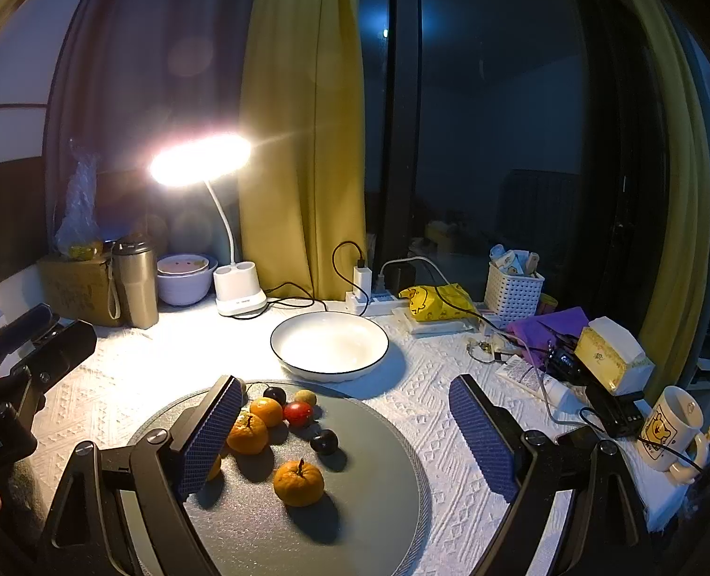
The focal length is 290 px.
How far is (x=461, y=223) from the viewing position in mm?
661

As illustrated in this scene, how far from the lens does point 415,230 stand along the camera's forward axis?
2.110ft

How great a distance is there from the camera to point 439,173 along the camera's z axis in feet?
1.990

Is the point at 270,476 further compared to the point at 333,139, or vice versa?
the point at 333,139

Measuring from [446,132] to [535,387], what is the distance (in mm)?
552

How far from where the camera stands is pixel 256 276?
587 millimetres

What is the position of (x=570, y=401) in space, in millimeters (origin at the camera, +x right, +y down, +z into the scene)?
(314, 161, 308)

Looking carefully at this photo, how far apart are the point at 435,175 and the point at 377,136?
156mm

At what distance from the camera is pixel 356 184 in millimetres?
505

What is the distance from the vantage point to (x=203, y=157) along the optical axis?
1.192ft

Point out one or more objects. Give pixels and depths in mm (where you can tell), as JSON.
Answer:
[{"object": "empty white bowl", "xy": [330, 345], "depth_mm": 454}, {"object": "lit desk lamp", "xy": [201, 159], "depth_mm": 366}, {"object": "white-clothed table", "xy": [128, 365], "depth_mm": 330}, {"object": "mug", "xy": [673, 429]}, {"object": "mat", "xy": [302, 544]}]

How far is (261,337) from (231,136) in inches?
15.89

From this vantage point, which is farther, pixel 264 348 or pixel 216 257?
pixel 216 257

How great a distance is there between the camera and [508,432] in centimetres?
6.9

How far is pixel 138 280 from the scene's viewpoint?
39.3cm

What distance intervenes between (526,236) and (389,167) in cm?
44.9

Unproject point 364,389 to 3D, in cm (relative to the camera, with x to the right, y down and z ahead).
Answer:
(1.3, 13.5, 36.8)

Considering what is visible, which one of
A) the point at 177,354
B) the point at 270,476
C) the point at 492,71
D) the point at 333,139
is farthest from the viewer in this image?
the point at 492,71
